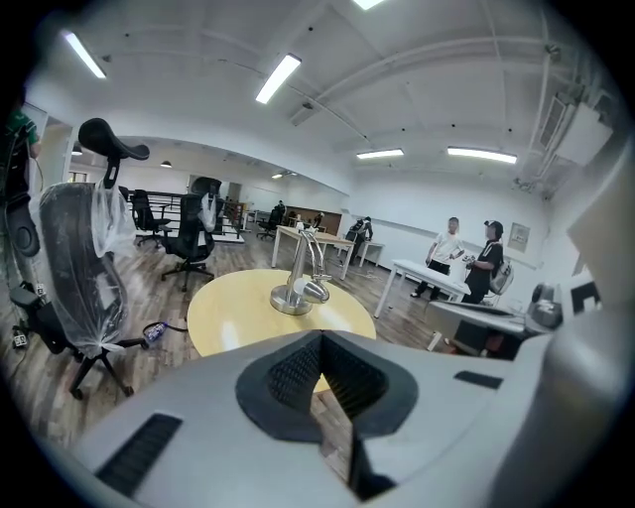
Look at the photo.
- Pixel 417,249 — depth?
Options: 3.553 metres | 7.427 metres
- 3.553 metres
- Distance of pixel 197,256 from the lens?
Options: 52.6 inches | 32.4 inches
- 52.6 inches
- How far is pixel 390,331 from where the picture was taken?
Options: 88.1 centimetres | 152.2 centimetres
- 152.2 centimetres
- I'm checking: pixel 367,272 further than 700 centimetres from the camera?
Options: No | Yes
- No
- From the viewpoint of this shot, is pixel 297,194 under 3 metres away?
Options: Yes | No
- No
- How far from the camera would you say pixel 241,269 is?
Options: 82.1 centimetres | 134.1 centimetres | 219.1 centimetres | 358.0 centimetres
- 219.1 centimetres
